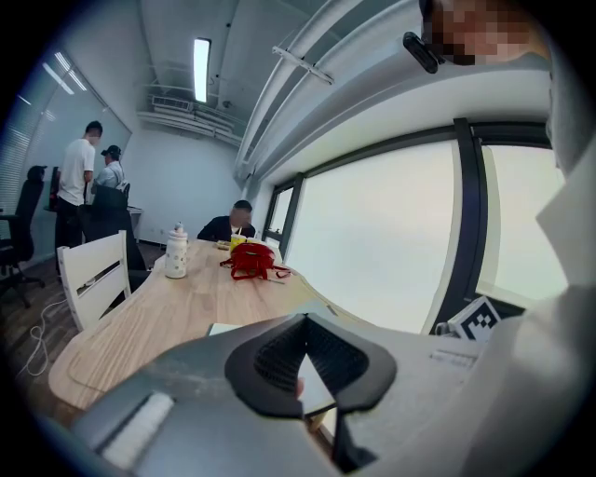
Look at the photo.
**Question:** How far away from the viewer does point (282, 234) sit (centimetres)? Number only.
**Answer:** 174.7

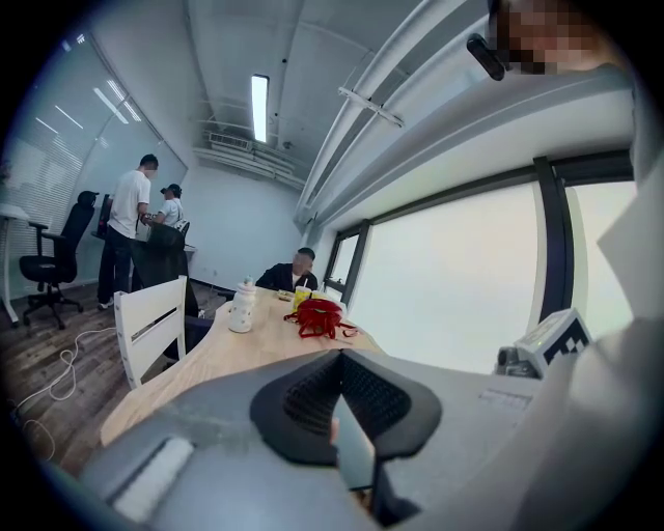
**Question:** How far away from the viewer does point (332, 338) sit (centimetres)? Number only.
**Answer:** 64.7

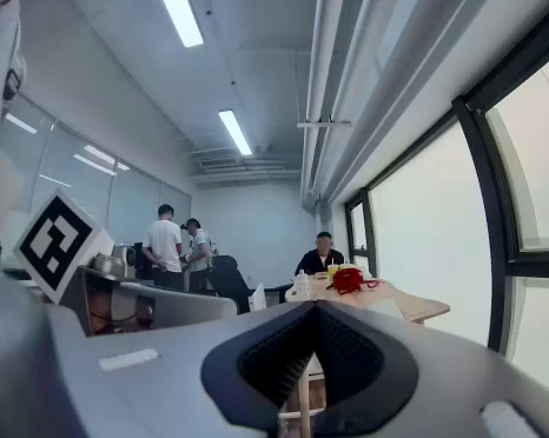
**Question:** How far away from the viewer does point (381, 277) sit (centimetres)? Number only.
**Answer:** 184.0

